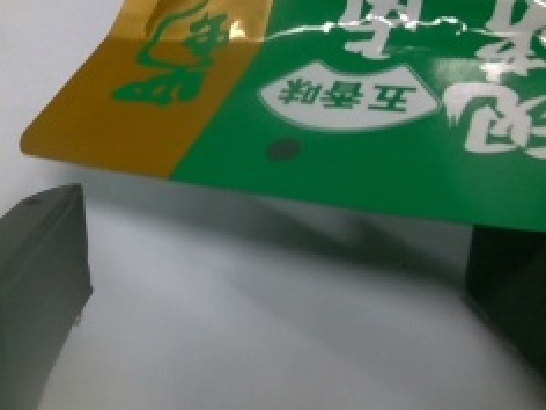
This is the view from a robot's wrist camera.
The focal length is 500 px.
### Does the camera see the spot at pixel column 109, row 385 from a shorter distance than the spot at pixel column 33, row 56?
yes

### Compare the depth of the spot at pixel column 89, row 42 and the packet seen at column 459, row 77; which is closer to the camera?
The packet seen at column 459, row 77 is the nearer one.

### What is the distance between the camera and the spot at pixel column 544, row 230?
Approximately 79 millimetres.

